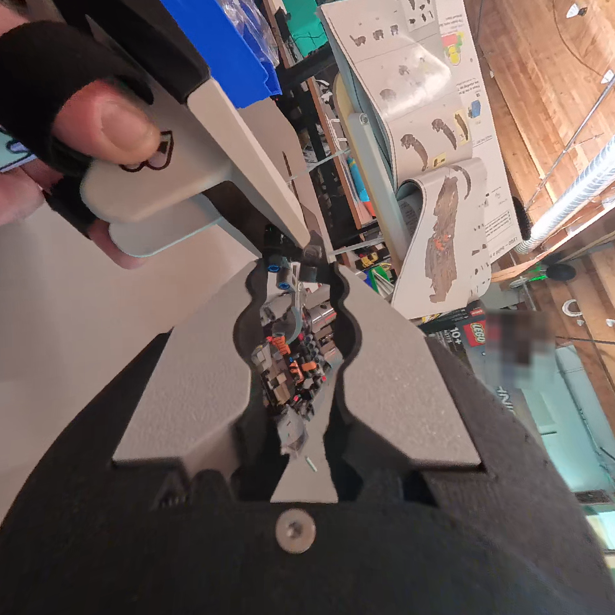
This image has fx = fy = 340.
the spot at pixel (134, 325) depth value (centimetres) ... 22.8
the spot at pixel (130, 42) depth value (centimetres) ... 10.3
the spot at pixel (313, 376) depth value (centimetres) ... 37.4
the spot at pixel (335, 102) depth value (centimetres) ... 45.1
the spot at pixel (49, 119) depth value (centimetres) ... 9.2
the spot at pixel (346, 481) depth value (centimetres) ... 40.7
